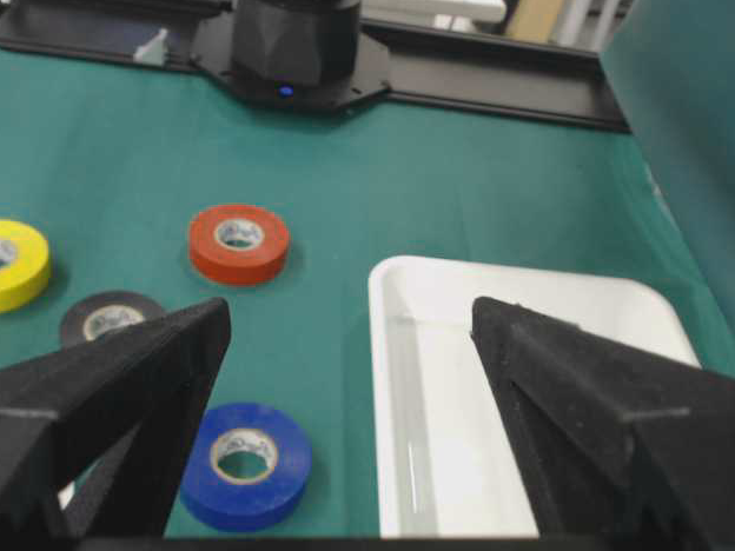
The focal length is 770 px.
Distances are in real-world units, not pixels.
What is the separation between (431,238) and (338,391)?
185mm

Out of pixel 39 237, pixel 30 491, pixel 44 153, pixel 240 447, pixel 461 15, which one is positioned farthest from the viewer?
pixel 461 15

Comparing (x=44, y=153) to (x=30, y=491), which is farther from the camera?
(x=44, y=153)

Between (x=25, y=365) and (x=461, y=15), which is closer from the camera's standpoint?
(x=25, y=365)

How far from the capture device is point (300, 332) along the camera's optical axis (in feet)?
1.673

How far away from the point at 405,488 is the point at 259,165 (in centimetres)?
32.5

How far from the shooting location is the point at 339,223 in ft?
1.994

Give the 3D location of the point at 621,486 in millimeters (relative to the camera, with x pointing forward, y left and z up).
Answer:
(90, -30, -25)

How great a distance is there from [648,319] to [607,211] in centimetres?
17.8

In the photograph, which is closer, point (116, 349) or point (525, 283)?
point (116, 349)

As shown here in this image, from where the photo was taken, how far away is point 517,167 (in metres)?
0.723

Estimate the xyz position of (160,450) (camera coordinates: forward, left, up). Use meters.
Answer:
(0.125, 0.034, -0.029)

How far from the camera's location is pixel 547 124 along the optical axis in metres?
0.800

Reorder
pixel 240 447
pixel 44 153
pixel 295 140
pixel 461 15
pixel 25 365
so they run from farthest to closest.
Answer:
pixel 461 15 → pixel 295 140 → pixel 44 153 → pixel 240 447 → pixel 25 365

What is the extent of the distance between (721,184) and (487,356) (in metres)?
0.538

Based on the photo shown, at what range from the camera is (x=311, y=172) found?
653 mm

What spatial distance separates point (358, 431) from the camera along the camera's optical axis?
18.03 inches

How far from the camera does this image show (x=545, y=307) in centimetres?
54.6

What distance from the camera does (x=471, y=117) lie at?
782 millimetres

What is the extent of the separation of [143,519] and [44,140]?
1.876 ft

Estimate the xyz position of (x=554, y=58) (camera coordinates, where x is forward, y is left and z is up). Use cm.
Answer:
(90.1, -21.9, 25.5)

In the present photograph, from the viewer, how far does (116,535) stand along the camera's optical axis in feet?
0.372

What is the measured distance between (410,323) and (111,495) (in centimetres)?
41.8
